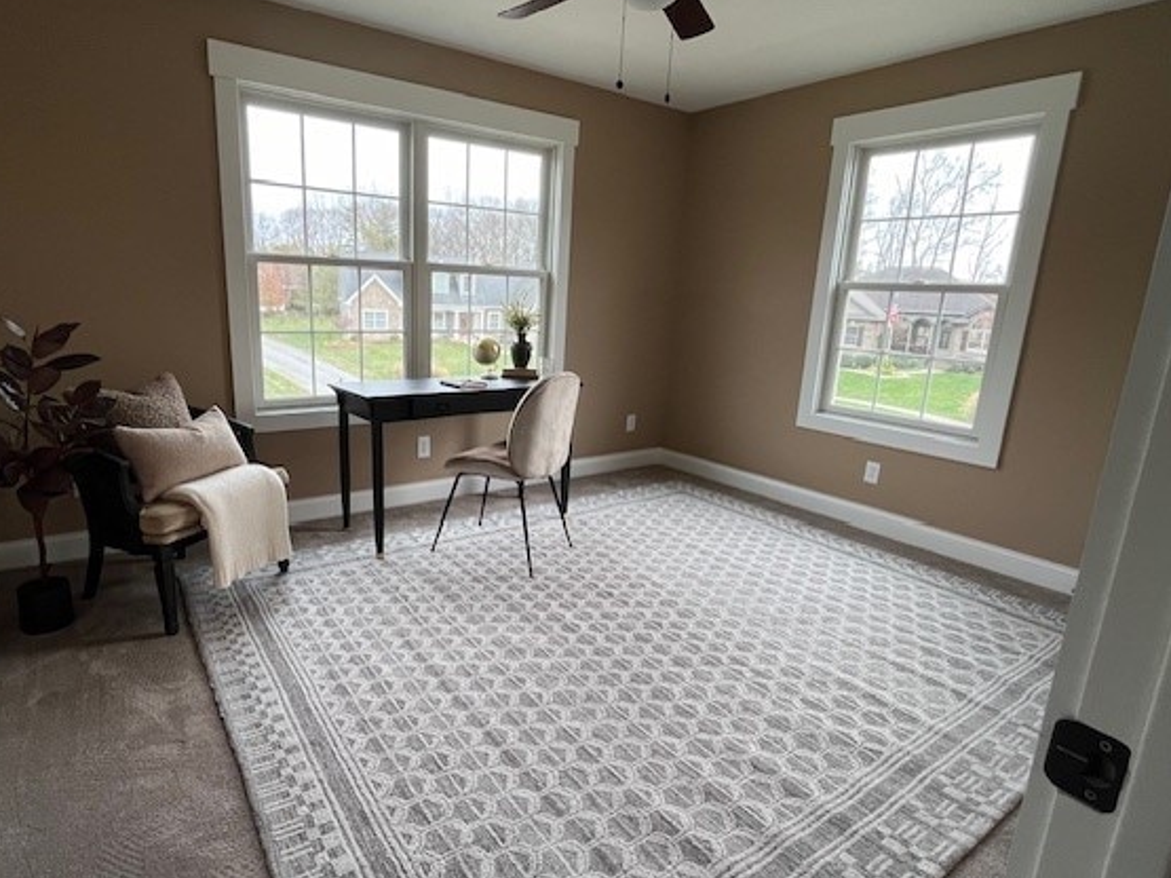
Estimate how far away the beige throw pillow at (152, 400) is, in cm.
260.9
